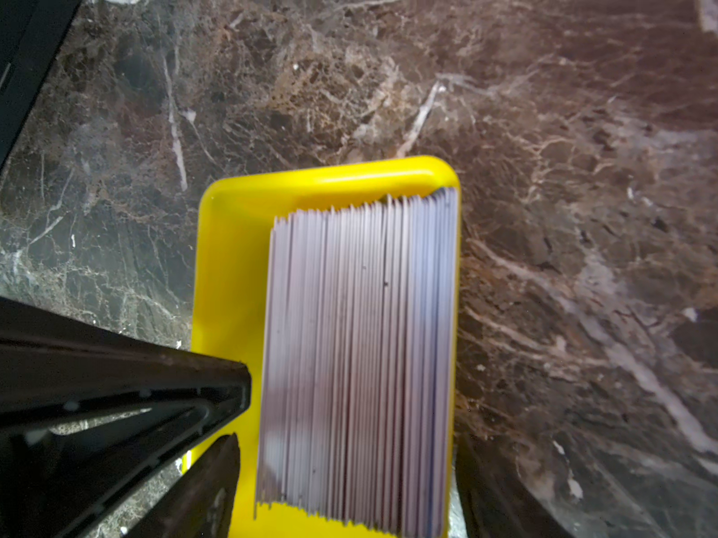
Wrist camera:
Prompt: Distance of the spot at (642, 443) from the lens in centimeters? Just the number.
Response: 10.1

Prompt: Tell me how far into the scene the spot at (405, 291) sits, measured from the camera. Use centimeters. Just the number.
Response: 8.3

Prompt: Which is the more faraway one, the spot at (118, 498) or the spot at (98, 266)?
Response: spot at (98, 266)

Prompt: How far apart are the spot at (578, 132) and the spot at (642, 443) in real space, point to point in centimeters? Just the number.
Response: 10.1

Prompt: Camera-to-spot at (532, 479) range in centimeters? Just the number.
Response: 10.9

Prompt: How far does the spot at (578, 132) lie from the point of view of this shot in centimeters? Just the number.
Response: 11.5

